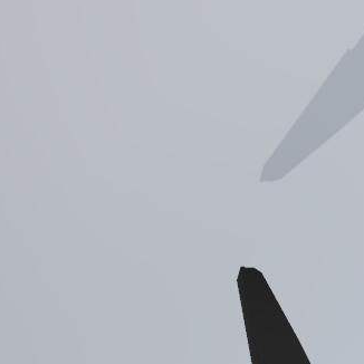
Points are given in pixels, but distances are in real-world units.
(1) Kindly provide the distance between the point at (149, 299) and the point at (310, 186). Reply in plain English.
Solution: It comes to 64 mm.
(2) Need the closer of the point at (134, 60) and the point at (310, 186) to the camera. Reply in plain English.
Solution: Should be the point at (134, 60).
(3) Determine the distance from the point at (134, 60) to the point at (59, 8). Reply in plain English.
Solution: About 16 mm apart.
